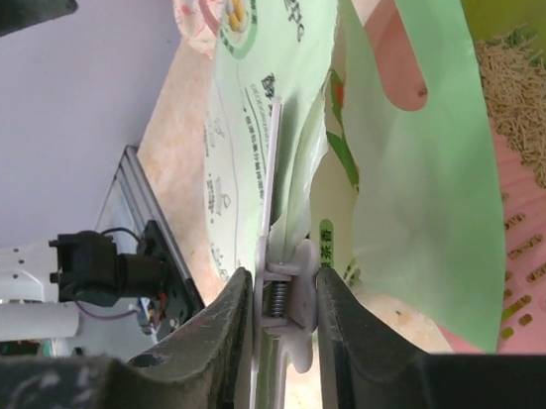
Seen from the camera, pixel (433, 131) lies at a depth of 16.8 centimeters.
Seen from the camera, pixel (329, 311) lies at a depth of 10.3 centimeters.
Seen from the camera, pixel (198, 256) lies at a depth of 58.3 centimeters.
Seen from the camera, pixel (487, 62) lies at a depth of 28.2 centimeters.
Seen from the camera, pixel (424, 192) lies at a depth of 17.9 centimeters.
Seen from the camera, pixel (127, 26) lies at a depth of 71.8 centimeters.
